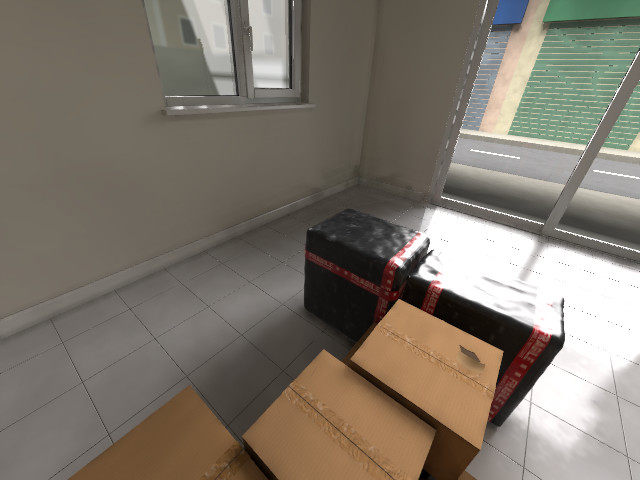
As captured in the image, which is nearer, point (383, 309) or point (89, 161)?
point (383, 309)

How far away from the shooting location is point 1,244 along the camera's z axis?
116.3cm

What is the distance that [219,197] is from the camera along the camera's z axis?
1.933 metres

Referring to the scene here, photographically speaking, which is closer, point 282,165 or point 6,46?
point 6,46

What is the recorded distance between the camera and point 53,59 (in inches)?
43.01

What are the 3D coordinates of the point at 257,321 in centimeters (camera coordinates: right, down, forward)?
(-33.5, 43.7, 143.0)

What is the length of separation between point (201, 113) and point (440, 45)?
7.155 ft

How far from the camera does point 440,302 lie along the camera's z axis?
3.214ft

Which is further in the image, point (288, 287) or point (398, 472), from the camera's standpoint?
point (288, 287)

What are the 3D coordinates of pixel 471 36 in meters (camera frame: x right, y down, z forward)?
(1.262, -1.695, 2.223)

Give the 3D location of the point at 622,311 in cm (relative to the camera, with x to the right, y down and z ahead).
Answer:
(185.0, 43.7, 163.2)

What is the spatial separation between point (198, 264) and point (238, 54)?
1.424m

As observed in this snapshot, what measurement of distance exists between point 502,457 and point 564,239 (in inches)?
86.46

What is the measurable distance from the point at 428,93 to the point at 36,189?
294.3 centimetres

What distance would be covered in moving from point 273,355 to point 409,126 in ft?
8.497

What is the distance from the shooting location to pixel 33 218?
1213 millimetres

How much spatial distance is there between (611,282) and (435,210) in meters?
1.398

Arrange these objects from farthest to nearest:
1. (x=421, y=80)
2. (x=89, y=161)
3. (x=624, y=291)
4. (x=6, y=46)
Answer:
(x=421, y=80), (x=624, y=291), (x=89, y=161), (x=6, y=46)

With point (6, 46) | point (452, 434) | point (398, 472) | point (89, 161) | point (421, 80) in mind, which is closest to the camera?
point (398, 472)

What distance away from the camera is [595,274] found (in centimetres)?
195.6

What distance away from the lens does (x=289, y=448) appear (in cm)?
57.2

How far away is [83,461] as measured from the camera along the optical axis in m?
0.888

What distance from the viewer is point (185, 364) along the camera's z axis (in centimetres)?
120.0
